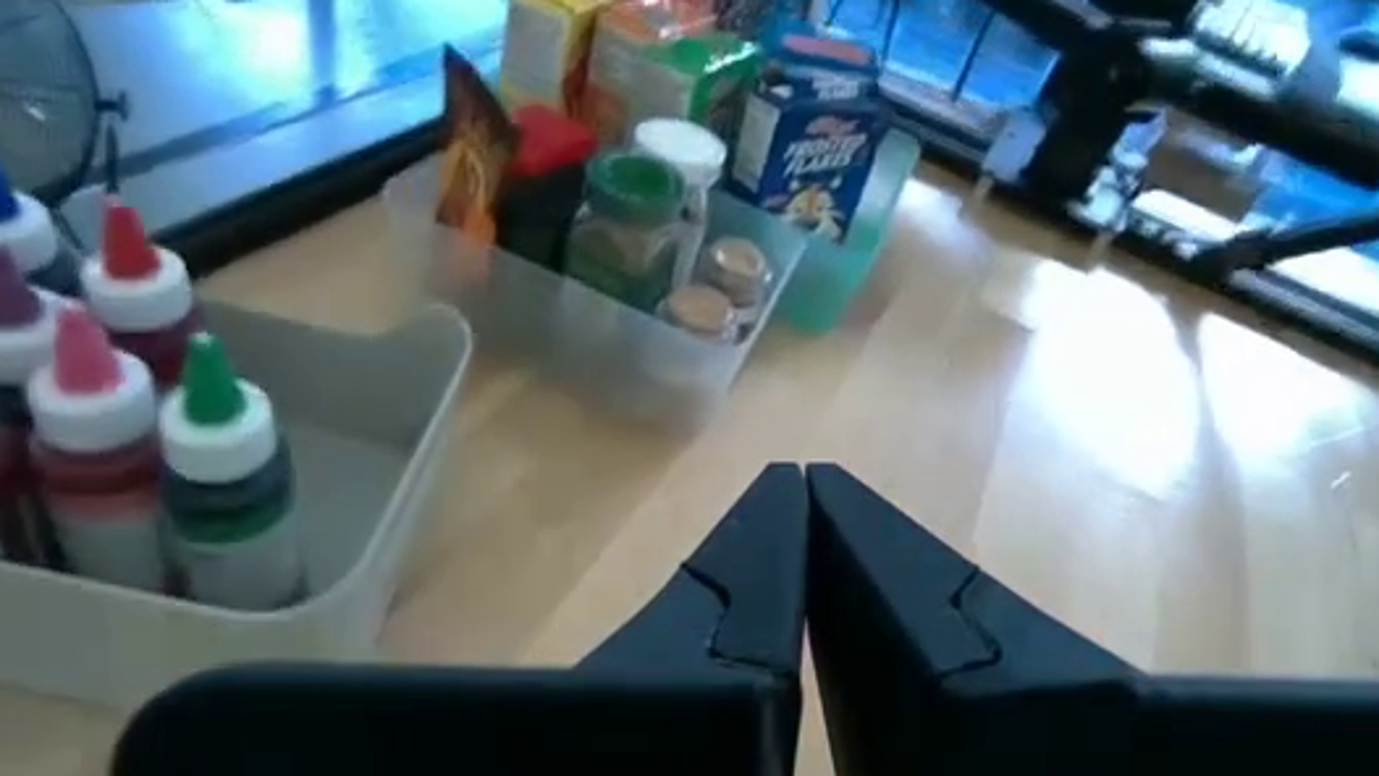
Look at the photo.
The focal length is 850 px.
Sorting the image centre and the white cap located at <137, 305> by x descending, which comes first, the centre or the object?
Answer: the centre
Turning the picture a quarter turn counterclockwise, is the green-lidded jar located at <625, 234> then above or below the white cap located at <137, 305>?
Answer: above
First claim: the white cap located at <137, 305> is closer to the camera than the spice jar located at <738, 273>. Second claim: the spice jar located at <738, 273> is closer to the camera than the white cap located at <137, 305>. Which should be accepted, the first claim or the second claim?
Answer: the first claim
